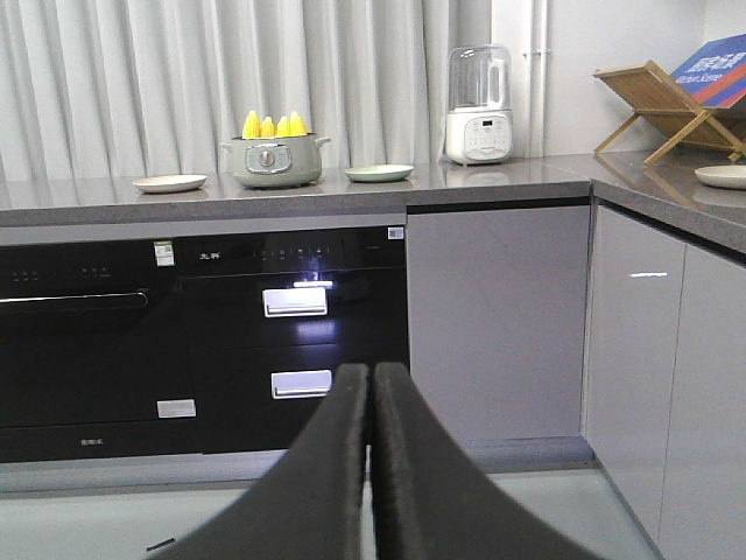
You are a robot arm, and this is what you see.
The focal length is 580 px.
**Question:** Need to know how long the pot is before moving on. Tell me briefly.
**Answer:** I'd guess 0.8 feet.

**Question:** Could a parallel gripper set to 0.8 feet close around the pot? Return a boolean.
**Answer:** True

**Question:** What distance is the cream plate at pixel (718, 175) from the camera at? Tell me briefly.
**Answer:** About 3.8 feet.

